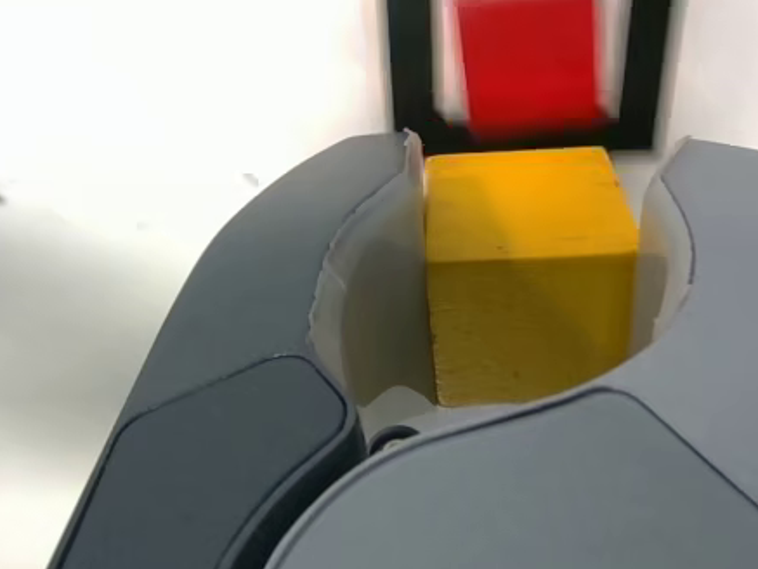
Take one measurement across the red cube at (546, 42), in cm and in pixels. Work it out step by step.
Real size ≈ 3.8 cm
Opposite edges: (461, 52), (601, 37)
Apparent size = √((601 - 461)² + (52 - 37)²) = 141 px
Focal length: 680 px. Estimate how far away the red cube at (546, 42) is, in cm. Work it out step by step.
Depth = focal length · real size / apparent size = 680 · 3.8 / 141 = 18.3 cm
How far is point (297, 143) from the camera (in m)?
0.245
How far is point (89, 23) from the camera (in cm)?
22.4
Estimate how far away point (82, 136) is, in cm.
24.5
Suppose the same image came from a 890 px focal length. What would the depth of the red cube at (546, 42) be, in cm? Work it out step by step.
Depth = focal length · real size / apparent size = 890 · 3.8 / 141 = 24.0 cm
